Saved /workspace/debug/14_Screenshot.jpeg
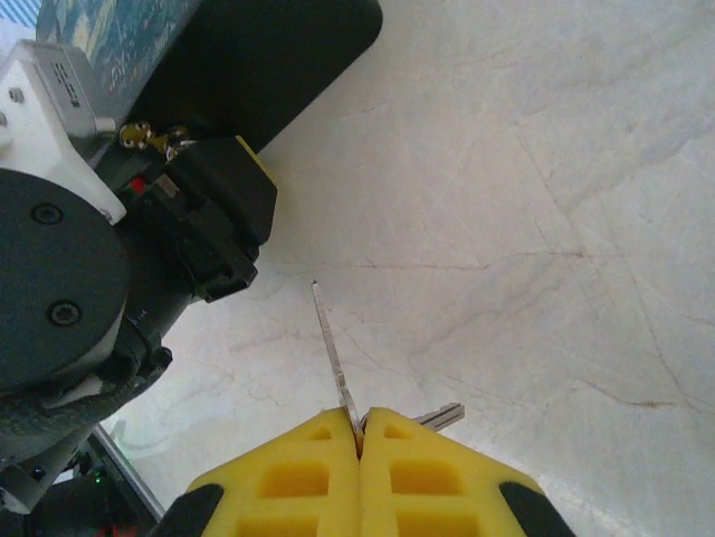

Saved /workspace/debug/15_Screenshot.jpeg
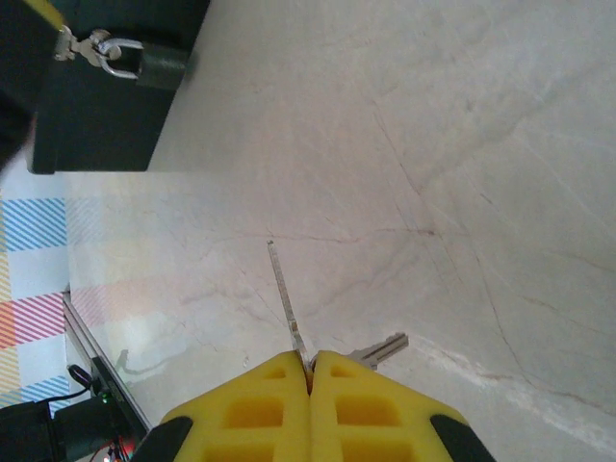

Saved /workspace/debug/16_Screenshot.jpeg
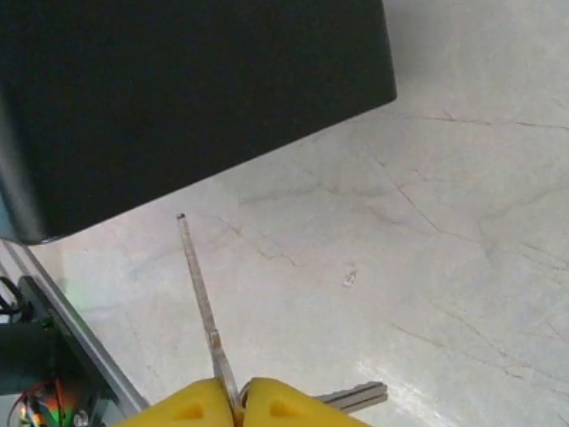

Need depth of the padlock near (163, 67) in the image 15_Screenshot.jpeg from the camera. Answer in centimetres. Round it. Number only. 24
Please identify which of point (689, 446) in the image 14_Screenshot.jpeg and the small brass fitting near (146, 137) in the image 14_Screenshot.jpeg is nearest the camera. point (689, 446) in the image 14_Screenshot.jpeg
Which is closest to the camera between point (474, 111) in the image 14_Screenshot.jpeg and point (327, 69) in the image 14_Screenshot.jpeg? point (474, 111) in the image 14_Screenshot.jpeg
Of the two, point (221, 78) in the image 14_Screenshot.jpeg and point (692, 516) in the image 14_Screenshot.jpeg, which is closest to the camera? point (692, 516) in the image 14_Screenshot.jpeg
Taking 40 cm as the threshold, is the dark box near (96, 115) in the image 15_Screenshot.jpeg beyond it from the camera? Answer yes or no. no
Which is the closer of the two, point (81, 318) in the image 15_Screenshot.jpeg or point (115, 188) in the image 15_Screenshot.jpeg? point (115, 188) in the image 15_Screenshot.jpeg
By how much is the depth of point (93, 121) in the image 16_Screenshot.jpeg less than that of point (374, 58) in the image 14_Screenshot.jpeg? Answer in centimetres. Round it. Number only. 7
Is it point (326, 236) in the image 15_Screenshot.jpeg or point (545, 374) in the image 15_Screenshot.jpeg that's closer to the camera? point (545, 374) in the image 15_Screenshot.jpeg
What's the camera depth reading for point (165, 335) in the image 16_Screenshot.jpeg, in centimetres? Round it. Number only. 39
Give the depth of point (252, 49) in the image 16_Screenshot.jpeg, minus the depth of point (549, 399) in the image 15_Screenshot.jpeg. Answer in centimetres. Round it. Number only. 6
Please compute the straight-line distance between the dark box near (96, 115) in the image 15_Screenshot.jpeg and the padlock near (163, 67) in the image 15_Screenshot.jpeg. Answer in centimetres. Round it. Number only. 6
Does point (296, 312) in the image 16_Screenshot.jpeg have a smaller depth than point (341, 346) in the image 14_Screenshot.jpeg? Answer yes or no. no
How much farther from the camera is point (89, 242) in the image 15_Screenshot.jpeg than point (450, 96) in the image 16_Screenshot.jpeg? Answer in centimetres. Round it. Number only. 25
